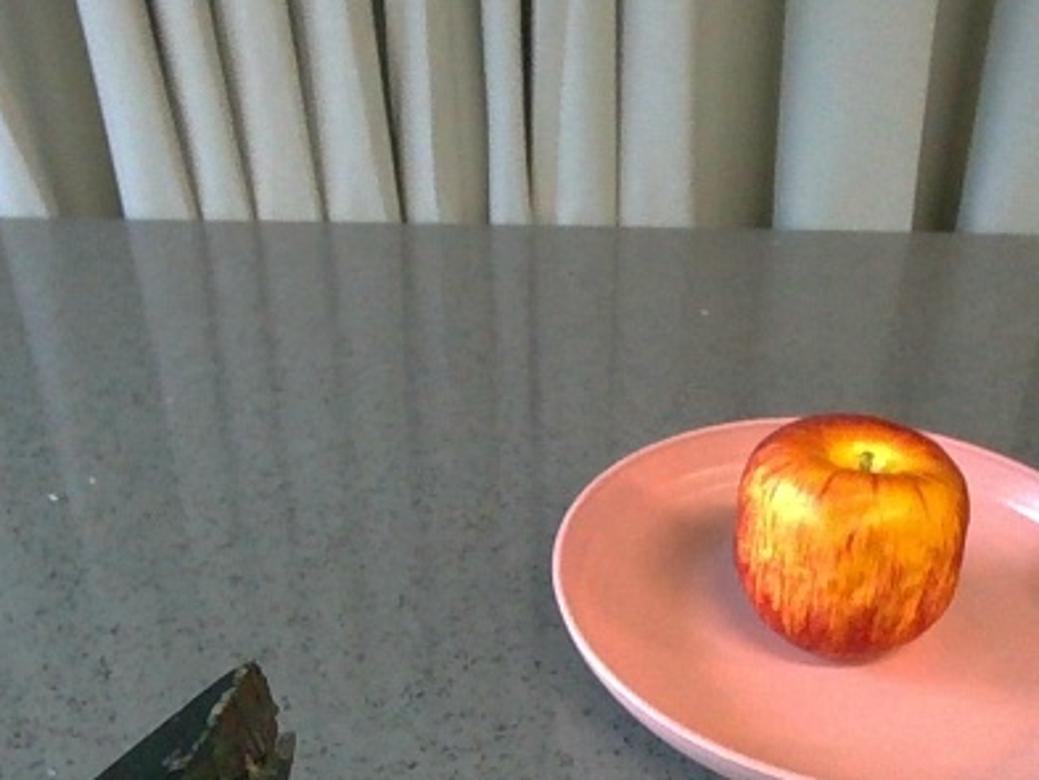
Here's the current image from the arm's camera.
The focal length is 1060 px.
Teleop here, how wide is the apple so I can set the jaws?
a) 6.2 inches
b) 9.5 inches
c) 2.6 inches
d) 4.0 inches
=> c)
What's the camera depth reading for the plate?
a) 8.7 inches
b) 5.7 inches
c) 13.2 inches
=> c)
